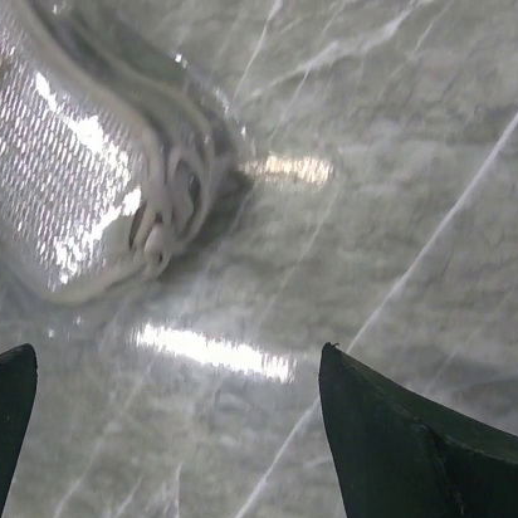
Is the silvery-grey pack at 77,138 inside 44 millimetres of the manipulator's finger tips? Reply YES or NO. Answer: NO
